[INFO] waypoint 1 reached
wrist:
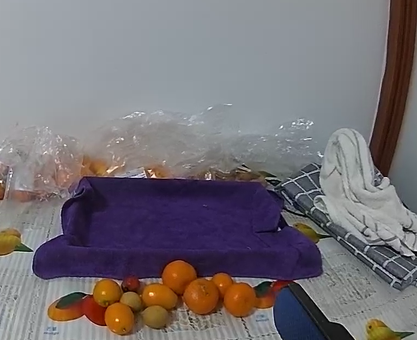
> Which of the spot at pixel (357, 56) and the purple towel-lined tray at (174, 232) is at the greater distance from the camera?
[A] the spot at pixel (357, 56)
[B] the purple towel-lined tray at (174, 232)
A
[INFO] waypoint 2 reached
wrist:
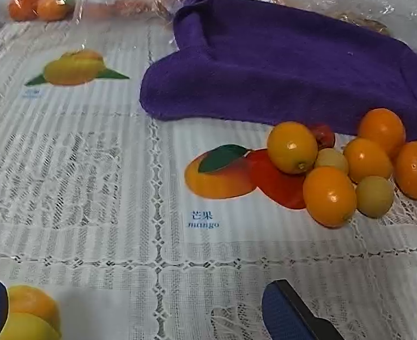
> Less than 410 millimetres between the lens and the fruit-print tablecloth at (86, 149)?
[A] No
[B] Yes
B
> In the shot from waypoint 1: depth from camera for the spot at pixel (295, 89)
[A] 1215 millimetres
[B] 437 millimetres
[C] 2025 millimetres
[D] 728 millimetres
D
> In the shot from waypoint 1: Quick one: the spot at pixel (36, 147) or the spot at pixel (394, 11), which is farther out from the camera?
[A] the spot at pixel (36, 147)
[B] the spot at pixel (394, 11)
B
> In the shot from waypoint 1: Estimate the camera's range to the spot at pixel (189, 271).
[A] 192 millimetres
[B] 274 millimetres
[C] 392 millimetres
C
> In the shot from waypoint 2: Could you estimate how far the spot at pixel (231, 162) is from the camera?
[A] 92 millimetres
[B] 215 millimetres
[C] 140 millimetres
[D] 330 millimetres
B
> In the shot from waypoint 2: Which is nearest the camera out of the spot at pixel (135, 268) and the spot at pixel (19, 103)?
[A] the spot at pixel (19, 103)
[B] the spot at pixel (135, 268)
B
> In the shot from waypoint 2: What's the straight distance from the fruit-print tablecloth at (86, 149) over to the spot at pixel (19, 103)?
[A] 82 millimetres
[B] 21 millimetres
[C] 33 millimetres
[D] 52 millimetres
A
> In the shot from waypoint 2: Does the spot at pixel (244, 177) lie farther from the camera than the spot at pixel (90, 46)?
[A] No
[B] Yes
A
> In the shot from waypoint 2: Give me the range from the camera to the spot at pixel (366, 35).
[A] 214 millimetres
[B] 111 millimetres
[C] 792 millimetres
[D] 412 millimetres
D
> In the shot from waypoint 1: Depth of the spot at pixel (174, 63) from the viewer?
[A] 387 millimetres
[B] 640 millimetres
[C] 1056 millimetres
B
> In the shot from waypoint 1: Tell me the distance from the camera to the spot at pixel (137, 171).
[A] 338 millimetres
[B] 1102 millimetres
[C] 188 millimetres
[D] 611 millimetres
D
